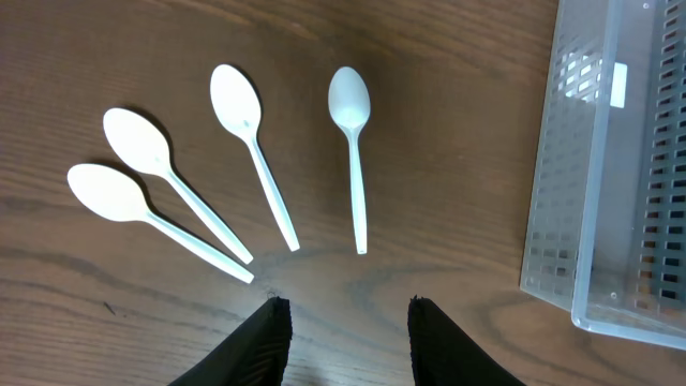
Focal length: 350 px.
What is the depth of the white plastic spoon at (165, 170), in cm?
29.2
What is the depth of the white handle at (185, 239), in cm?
29.2
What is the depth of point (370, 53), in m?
0.32
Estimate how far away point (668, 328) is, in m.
0.26
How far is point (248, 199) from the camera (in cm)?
30.1
